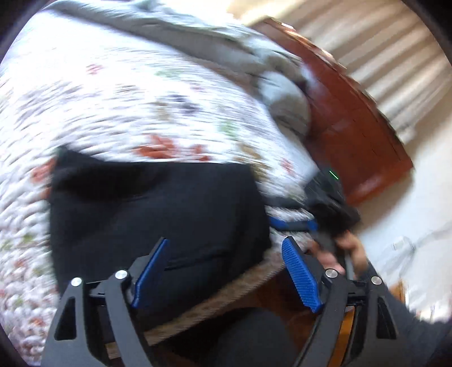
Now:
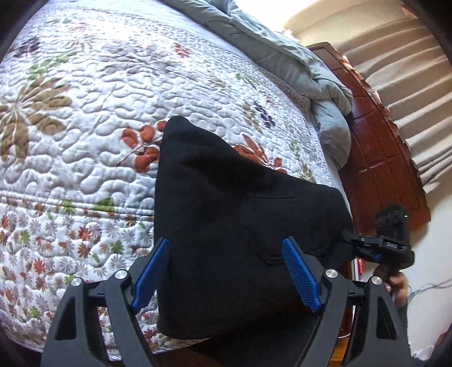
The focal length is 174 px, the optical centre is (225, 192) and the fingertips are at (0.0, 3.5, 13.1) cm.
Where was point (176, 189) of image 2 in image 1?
[52, 215]
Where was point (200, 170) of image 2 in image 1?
[71, 190]
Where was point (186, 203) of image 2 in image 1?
[59, 226]
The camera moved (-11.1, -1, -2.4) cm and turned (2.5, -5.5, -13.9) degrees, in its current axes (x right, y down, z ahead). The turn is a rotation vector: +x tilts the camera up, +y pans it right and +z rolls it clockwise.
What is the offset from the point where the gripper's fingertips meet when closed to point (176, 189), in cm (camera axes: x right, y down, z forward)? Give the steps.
Same point in image 1: (52, 215)
Lens distortion: too large to triangulate
Estimated depth ≈ 14.8 cm
Right of the camera ≈ -4.4 cm
Down from the camera ≈ -0.2 cm
Offset = (right, down, depth) − fingertips = (-4.4, -0.2, 14.8) − (0.0, 3.5, 13.1) = (-4.4, -3.7, 1.7) cm
If I closed now, would that point be between the fingertips? no
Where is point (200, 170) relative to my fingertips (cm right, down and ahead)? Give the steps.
Same point in image 1: (71, 190)
Lens distortion: too large to triangulate
Estimated depth ≈ 16.5 cm
Right of the camera = (x − centre x) × depth / focal length = (200 − 225) × 16.5 / 174 = -2.4 cm
Down from the camera = (y − centre y) × depth / focal length = (170 − 192) × 16.5 / 174 = -2.1 cm
Offset = (right, down, depth) − fingertips = (-2.4, -2.1, 16.5) − (0.0, 3.5, 13.1) = (-2.4, -5.6, 3.4) cm
If I closed now, would that point be between the fingertips? no
